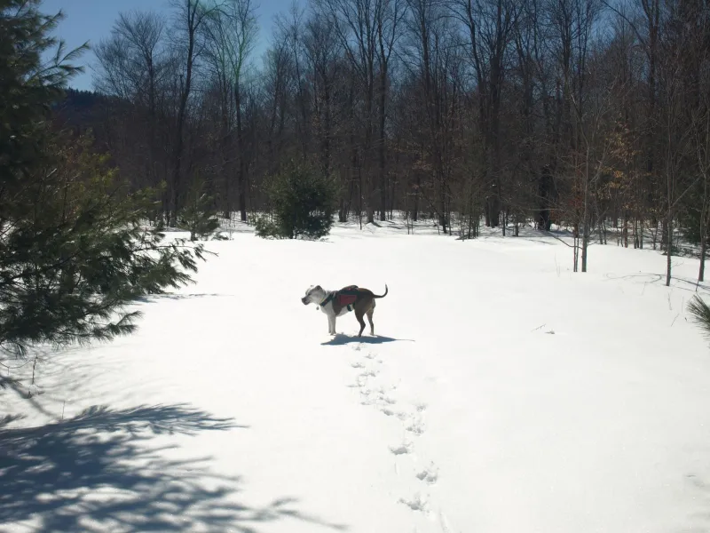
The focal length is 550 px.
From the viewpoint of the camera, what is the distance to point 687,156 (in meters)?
15.6

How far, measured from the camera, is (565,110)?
84.0ft

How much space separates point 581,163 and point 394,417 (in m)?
11.7

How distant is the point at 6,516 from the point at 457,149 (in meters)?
32.2

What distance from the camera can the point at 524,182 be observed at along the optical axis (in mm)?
30797

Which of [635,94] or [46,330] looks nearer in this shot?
[46,330]

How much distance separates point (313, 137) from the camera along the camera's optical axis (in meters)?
37.6

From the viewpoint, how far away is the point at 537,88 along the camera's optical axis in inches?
1193

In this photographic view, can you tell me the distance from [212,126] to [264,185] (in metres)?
16.6

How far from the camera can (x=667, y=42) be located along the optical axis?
1365 cm

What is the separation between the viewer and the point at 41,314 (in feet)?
14.4

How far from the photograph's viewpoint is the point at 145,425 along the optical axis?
4.59 m

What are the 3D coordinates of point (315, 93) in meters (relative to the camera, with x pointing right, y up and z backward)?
(-2.49, 10.89, -34.91)

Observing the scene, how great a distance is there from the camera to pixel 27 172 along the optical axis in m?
4.25

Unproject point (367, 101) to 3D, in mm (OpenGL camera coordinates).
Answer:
(800, 10229, -34375)

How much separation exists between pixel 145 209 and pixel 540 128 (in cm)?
3064

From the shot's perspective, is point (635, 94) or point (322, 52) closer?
point (635, 94)

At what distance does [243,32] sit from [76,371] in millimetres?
32847

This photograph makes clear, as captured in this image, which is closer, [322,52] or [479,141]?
[479,141]

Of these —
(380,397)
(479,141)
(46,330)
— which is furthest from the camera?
(479,141)

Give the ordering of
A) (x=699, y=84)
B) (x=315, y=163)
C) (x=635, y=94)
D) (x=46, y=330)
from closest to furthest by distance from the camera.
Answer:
(x=46, y=330), (x=699, y=84), (x=635, y=94), (x=315, y=163)

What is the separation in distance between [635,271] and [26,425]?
43.7 ft

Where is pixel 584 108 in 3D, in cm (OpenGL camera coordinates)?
(615, 422, -1483)
